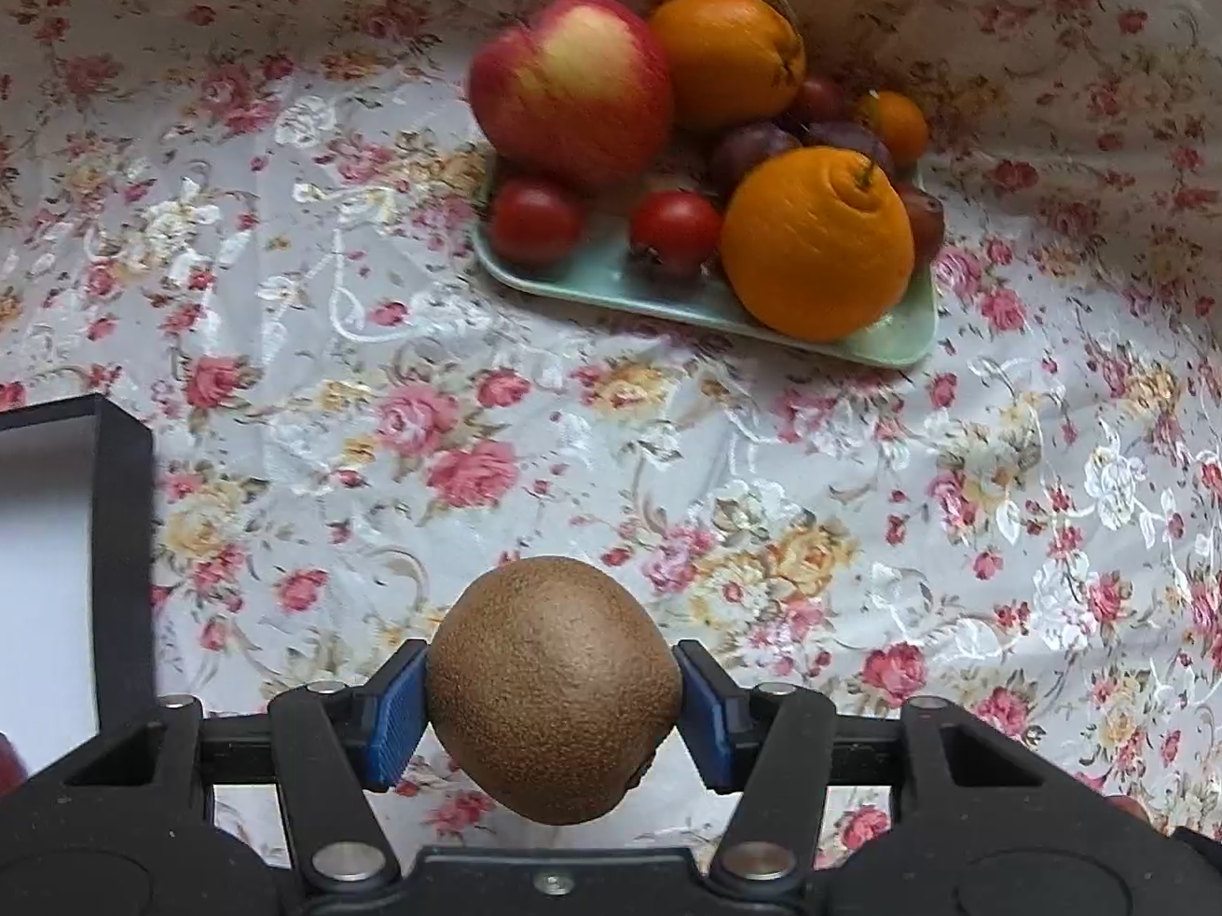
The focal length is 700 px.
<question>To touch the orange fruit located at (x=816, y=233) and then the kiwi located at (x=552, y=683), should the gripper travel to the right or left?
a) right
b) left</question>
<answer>b) left</answer>
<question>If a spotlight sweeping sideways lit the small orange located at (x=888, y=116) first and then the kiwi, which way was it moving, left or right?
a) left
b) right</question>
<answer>a) left</answer>
